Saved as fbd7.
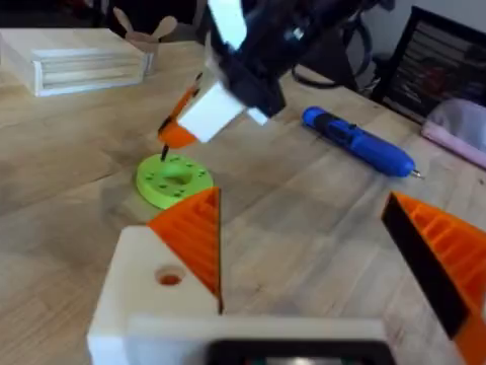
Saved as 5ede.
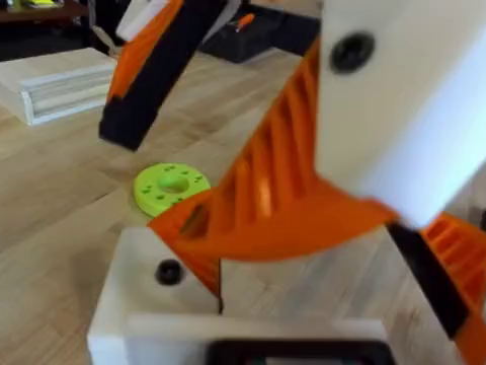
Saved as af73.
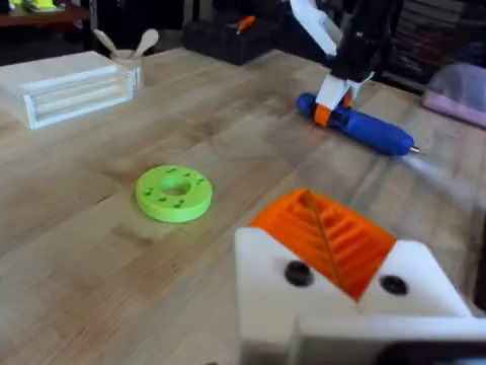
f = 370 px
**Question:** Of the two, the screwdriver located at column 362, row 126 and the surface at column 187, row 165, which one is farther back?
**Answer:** The screwdriver located at column 362, row 126

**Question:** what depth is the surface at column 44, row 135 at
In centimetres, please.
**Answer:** Roughly 50.9 centimeters

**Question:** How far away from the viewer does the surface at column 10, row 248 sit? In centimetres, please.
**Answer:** Roughly 34.3 centimeters

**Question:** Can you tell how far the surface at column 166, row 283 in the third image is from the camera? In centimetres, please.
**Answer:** Roughly 34.3 centimeters

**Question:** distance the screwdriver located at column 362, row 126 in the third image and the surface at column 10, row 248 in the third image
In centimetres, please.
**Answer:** Roughly 53.6 centimeters

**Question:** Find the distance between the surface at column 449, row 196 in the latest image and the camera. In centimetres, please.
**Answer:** Roughly 55.9 centimeters

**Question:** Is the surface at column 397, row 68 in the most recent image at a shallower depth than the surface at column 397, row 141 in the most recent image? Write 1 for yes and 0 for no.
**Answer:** 0

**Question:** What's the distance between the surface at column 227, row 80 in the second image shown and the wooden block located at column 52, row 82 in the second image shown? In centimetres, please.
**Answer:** Roughly 35.6 centimeters

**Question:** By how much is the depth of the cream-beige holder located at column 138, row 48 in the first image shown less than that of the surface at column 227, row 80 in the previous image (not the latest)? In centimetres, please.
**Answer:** 14.3 centimeters

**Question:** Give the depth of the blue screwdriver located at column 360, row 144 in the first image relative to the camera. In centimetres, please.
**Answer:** Roughly 64.3 centimeters

